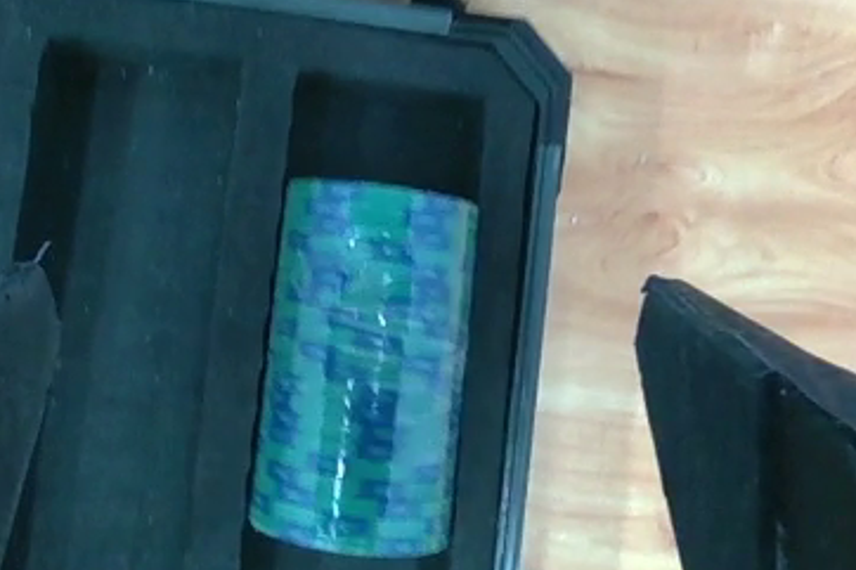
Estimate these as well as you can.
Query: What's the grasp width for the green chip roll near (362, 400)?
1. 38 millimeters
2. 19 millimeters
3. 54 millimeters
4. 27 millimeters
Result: 1.
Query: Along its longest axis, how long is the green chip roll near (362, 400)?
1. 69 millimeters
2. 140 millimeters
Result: 1.
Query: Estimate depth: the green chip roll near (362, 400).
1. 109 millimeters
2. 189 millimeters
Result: 2.
